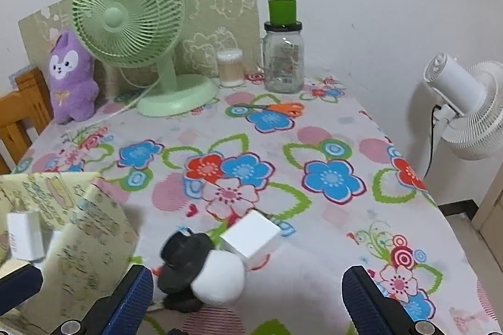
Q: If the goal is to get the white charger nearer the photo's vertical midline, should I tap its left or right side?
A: left
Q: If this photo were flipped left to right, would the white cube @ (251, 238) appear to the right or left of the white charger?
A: left
